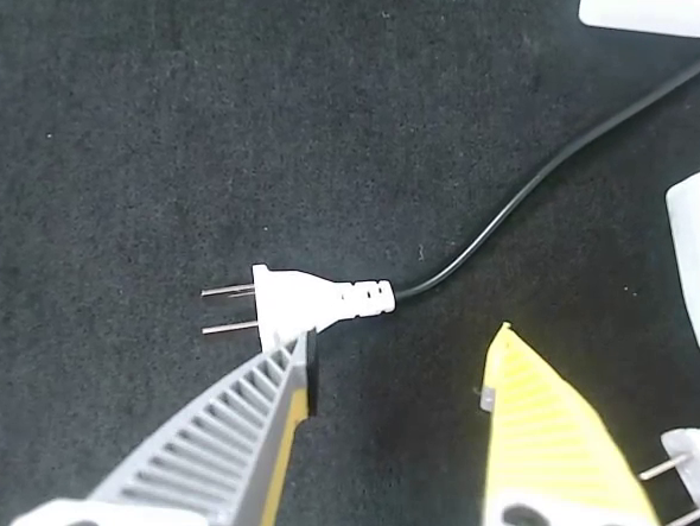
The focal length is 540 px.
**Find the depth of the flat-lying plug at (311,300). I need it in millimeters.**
It's roughly 149 millimeters from the lens.

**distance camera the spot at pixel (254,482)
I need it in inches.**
That's 3.4 inches.

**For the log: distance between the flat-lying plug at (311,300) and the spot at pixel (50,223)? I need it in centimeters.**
approx 8.6 centimeters

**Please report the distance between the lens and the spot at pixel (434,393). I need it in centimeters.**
That's 15.4 centimeters.

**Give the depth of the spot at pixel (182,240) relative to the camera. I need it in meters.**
Roughly 0.162 meters.

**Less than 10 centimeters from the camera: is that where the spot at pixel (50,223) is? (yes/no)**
no

